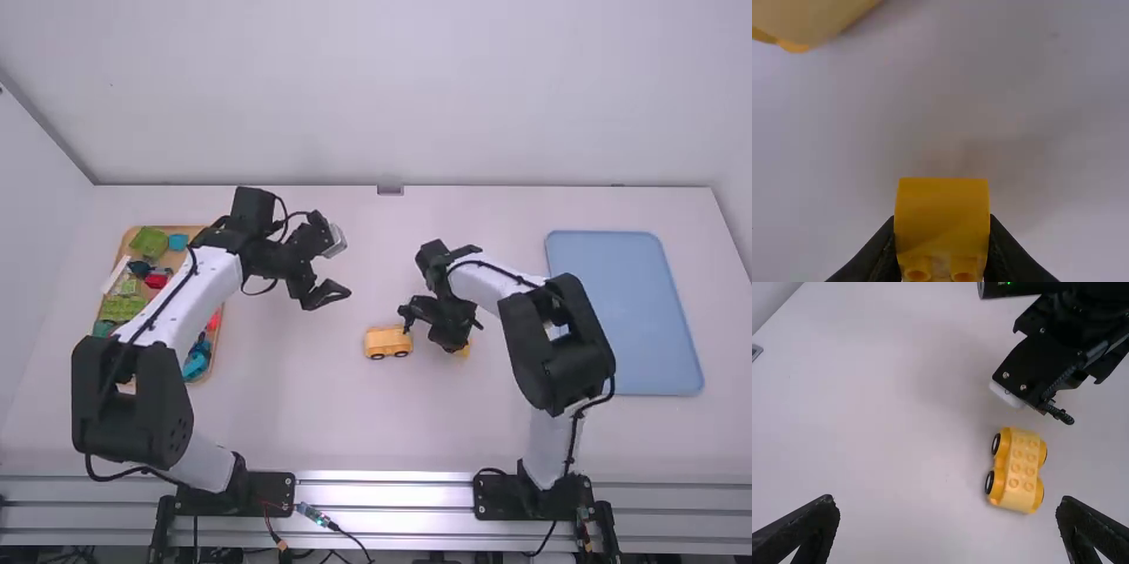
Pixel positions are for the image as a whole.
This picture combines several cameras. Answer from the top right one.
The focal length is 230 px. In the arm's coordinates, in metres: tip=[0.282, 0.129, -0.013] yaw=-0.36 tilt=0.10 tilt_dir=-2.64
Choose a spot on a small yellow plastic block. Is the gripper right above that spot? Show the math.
Small yellow plastic block: at (942, 205)
Spot straight below the gripper: (943, 228)
Error right in the image ≈ 0.000 m
Error up in the image ≈ 0.022 m
Image right, in the arm's axes = (cos(yaw), sin(yaw)) = (cos(-0.36), sin(-0.36)) = (0.936, -0.352)
Image up, in the arm's axes = (-sin(yaw), cos(yaw)) = (0.352, 0.936)
Move = error right × image right + error up × image up = 0.000 × (0.936, -0.352) + 0.022 × (0.352, 0.936) = (0.008, 0.021) m
Target = tip + move = (0.282, 0.129) + (0.008, 0.021) = (0.290, 0.150) m
Length of the move = √(0.008² + 0.021²) = 0.022 m
Lined up (within 0.02 m)? 0.022 ≥ 0.02, so no
